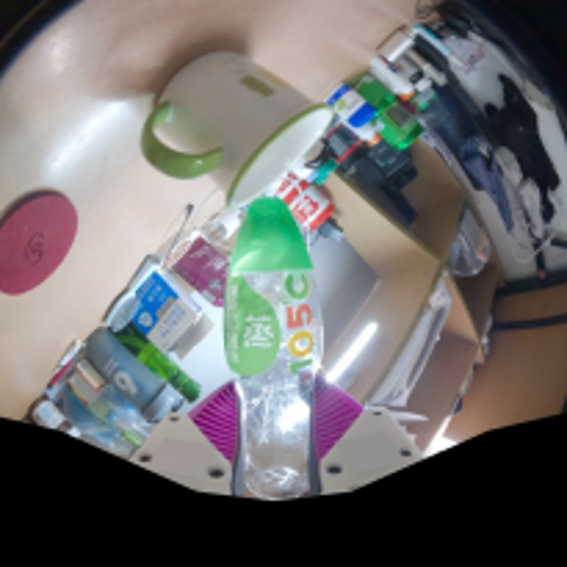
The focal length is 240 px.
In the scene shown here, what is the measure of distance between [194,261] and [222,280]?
0.251ft

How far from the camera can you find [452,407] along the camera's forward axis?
491mm

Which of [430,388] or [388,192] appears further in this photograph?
[388,192]

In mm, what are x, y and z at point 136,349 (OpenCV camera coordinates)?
(-306, 141, 427)

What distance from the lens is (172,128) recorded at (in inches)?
4.48

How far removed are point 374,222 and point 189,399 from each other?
0.614m

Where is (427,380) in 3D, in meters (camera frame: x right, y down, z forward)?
(0.484, 0.323, 0.655)

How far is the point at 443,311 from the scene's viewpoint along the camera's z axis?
38.6cm

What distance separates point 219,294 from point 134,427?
0.343m

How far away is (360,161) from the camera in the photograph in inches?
24.72

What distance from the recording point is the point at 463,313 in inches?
21.65

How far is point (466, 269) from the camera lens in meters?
0.595

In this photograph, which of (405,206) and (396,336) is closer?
(396,336)

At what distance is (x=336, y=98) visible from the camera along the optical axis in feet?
1.102

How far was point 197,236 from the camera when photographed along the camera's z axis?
1.663 ft

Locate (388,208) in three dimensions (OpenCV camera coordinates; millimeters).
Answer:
(429, -301, 886)

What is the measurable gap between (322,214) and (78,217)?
1.764 feet

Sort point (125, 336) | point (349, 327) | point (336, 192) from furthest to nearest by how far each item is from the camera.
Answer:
point (349, 327)
point (336, 192)
point (125, 336)

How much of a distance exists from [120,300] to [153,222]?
16.5cm

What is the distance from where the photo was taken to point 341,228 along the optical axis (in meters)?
0.626

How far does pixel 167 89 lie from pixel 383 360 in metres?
0.509

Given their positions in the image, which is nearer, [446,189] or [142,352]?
[142,352]

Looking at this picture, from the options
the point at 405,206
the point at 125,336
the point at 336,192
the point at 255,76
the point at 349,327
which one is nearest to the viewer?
the point at 255,76
